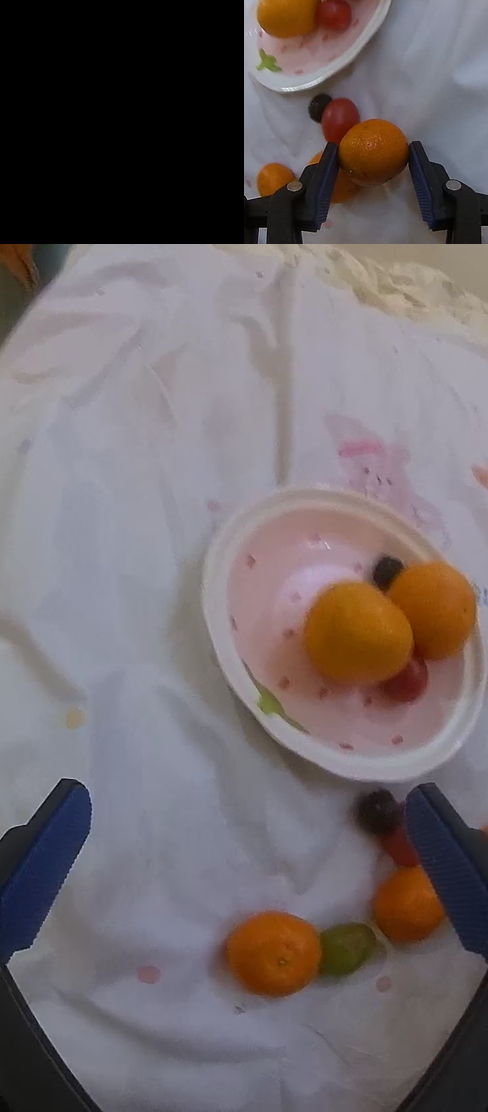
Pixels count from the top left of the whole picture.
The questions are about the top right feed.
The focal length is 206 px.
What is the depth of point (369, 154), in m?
0.104
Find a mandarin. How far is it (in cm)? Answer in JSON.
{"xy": [374, 152], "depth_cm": 10.5}
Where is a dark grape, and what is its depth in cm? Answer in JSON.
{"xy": [318, 107], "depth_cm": 17.2}
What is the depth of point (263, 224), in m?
0.061
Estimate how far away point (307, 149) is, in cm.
18.5
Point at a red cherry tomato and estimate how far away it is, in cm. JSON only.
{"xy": [339, 119], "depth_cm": 15.3}
